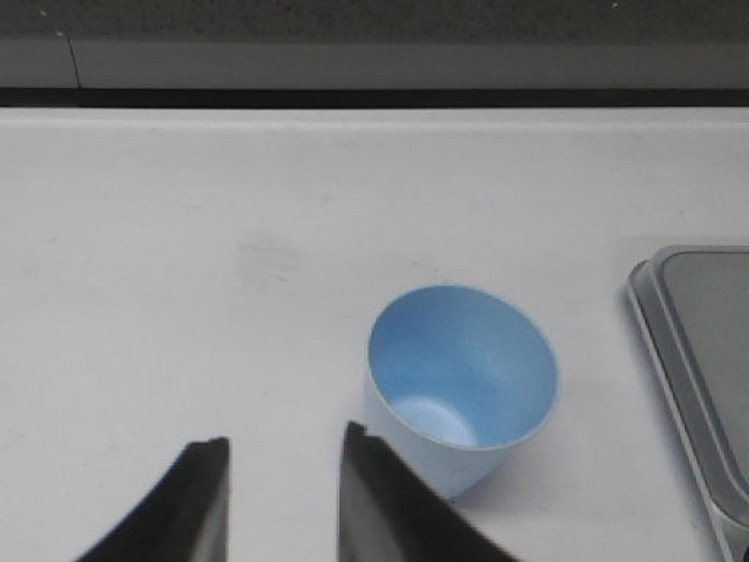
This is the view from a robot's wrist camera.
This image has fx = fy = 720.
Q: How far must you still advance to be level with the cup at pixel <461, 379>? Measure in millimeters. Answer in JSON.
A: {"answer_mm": 212}
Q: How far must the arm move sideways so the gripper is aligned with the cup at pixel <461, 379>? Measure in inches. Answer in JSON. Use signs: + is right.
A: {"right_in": 3.5}
